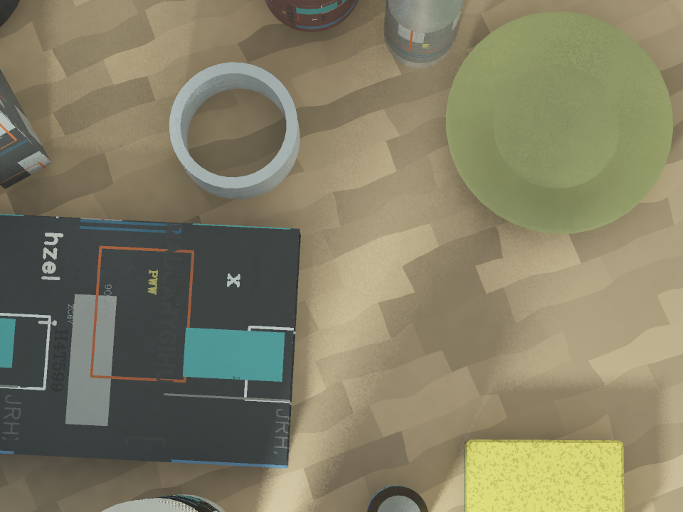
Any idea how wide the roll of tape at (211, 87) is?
9 cm

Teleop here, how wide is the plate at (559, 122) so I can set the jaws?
16 cm

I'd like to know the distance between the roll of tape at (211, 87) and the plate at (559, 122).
26 cm

